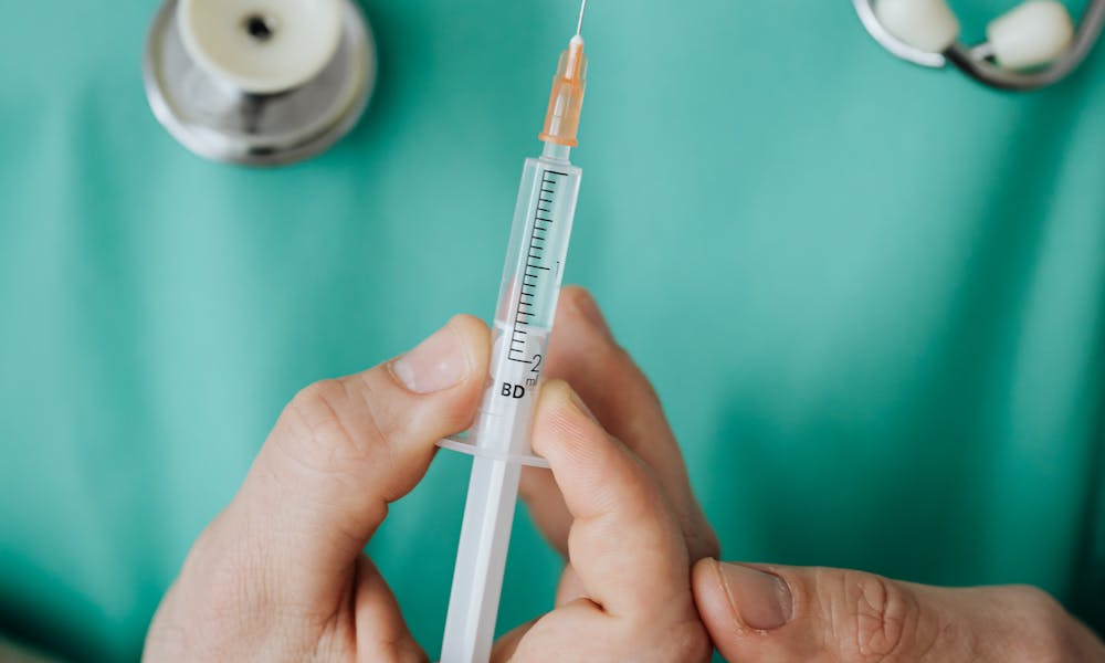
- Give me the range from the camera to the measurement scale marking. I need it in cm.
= 27.1
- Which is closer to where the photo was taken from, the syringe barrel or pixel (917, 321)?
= syringe barrel
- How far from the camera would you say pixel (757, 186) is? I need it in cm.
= 34.0
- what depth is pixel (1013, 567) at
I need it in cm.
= 36.0
